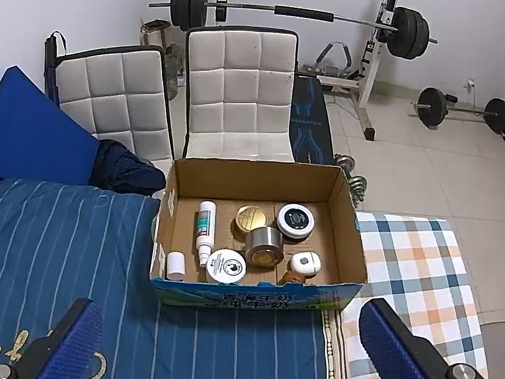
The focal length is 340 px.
From the white tube at 206,229 to the white round lid at 225,265 it is 3.5 inches.
The distance separating the silver tin at 263,249 and the black-topped jar at 294,219 is roughly 4.5 inches.
The breadth of the silver tin at 263,249 is about 2.6 inches.
The distance of the open cardboard box at 352,216 from the gold tin at 250,218 is about 7.8 inches.
The 3D distance between the small white cylinder at 176,265 and the small white case at 305,262 comes to 9.4 inches.
